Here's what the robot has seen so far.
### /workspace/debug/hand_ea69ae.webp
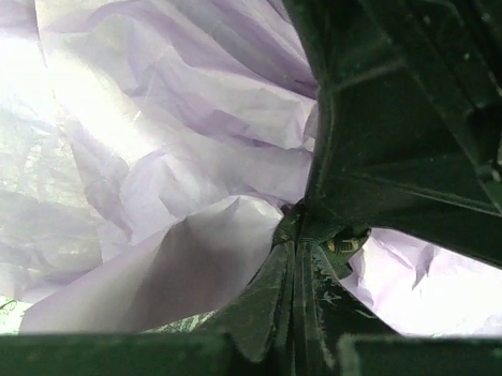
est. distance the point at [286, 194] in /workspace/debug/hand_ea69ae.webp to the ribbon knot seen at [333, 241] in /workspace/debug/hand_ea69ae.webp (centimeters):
3.4
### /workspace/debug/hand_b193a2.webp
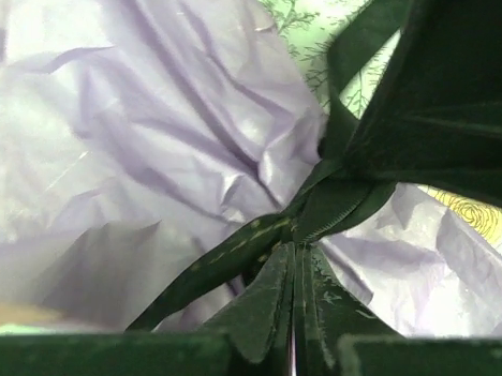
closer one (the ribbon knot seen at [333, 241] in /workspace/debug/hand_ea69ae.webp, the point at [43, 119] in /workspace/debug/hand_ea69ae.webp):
ribbon knot seen at [333, 241] in /workspace/debug/hand_ea69ae.webp
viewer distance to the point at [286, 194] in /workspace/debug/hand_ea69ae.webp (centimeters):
17.5
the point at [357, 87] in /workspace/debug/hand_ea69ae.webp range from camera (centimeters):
8.4
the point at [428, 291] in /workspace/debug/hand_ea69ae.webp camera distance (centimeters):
18.3
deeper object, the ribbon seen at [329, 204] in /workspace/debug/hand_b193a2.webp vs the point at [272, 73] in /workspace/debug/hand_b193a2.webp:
point at [272, 73] in /workspace/debug/hand_b193a2.webp
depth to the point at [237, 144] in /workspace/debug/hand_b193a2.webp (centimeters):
18.6
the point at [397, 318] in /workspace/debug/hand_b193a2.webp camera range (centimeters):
17.7
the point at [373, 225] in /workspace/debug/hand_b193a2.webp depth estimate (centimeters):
17.9
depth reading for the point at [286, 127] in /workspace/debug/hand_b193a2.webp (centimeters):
18.1
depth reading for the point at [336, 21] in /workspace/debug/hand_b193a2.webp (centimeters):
25.3
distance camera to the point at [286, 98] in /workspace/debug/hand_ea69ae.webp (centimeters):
17.2
